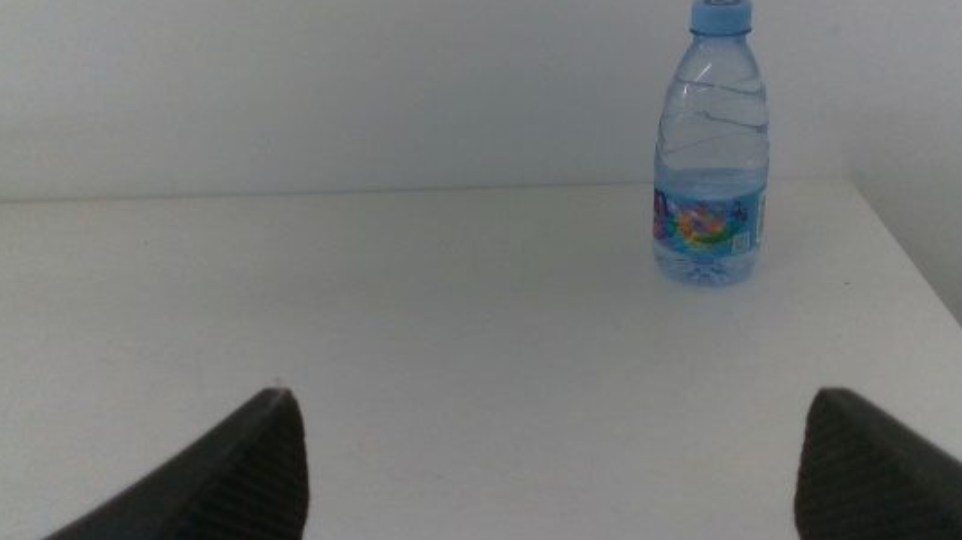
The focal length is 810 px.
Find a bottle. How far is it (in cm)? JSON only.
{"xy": [712, 157], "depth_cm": 45.7}
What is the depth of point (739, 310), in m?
0.476
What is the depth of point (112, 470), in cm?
38.2
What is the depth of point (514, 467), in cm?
37.0
